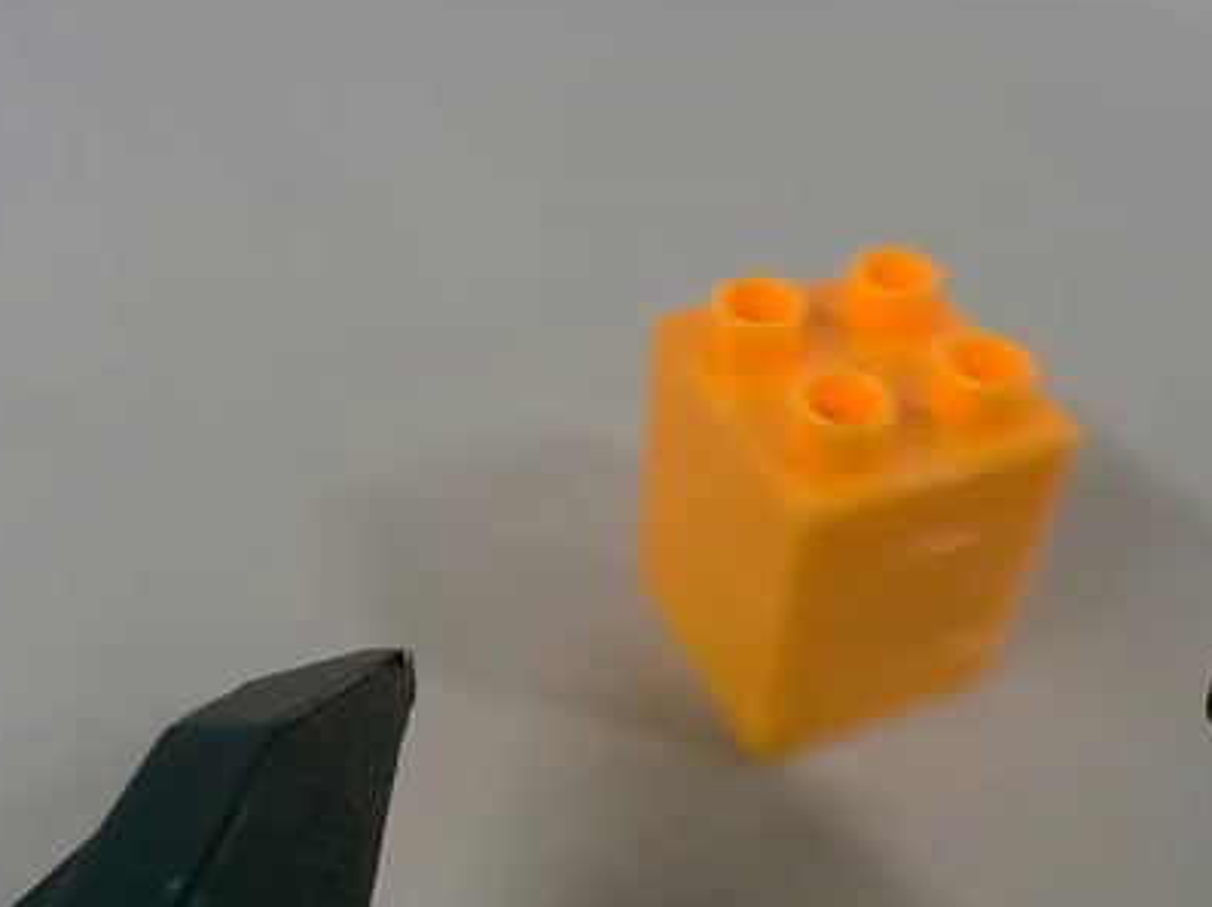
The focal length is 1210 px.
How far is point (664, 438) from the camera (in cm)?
13.3
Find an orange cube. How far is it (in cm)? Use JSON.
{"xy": [862, 453], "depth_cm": 11.3}
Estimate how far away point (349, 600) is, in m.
0.14
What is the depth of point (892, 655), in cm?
13.0
